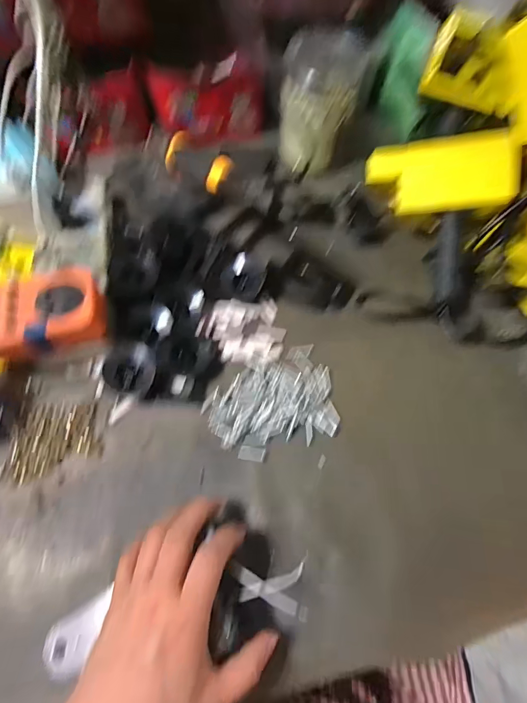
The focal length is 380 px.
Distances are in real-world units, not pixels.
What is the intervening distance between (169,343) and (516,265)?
0.342 metres

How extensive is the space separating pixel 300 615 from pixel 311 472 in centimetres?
10.2

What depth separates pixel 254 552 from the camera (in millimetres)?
291

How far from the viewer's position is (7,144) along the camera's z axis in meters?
0.337

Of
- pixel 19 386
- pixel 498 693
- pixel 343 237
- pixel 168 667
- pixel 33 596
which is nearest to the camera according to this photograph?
pixel 168 667

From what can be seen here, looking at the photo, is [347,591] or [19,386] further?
[19,386]

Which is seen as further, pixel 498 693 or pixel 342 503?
pixel 498 693

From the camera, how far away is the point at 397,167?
14.78 inches

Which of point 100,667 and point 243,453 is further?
point 243,453

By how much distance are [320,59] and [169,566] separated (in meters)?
0.494

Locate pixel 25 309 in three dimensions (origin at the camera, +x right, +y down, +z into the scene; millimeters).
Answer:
(-202, -35, 320)

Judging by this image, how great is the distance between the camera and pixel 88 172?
1.497 ft

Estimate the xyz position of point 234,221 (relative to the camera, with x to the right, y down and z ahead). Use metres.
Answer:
(-0.034, -0.152, 0.440)

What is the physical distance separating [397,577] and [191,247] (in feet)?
1.174

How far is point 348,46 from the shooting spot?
0.397 meters

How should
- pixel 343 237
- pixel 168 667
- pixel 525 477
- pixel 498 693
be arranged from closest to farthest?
1. pixel 168 667
2. pixel 525 477
3. pixel 343 237
4. pixel 498 693

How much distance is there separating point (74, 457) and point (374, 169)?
1.302 feet

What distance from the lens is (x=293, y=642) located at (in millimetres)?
269

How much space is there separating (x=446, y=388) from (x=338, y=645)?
226 mm

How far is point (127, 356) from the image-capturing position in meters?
0.347

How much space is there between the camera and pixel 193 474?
1.057 feet

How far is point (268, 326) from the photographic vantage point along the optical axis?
38.5cm

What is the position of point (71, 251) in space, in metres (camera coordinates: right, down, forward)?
(-0.201, -0.105, 0.393)
